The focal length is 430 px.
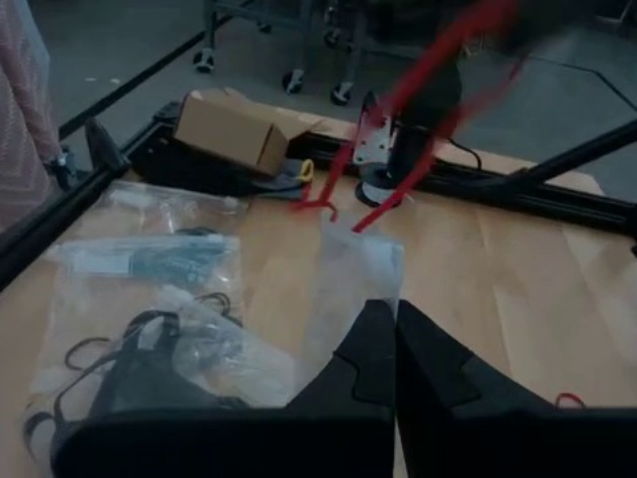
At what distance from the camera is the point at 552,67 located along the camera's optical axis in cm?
413.4

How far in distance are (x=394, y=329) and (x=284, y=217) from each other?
455mm

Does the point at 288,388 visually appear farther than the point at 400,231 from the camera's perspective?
No

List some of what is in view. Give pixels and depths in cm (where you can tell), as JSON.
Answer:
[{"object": "clear bag", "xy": [370, 295]}, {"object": "cardboard box", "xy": [238, 130], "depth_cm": 48.2}]

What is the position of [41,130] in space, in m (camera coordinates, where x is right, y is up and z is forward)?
(-0.771, 0.302, 1.259)

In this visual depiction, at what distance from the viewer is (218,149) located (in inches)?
19.29

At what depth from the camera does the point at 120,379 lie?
1.090 ft

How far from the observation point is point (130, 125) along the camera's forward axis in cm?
212.6

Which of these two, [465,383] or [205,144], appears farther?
[205,144]

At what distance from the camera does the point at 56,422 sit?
313 millimetres

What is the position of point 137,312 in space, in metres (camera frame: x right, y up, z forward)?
(-0.160, -0.065, 0.393)

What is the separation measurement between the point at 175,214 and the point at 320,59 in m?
3.024

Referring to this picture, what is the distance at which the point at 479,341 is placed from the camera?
42.0cm

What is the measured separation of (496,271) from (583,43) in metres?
5.944

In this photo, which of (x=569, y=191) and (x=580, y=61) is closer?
(x=569, y=191)

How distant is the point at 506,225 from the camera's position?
587 millimetres

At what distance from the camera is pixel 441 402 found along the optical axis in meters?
0.063

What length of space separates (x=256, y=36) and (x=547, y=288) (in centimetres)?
344.8
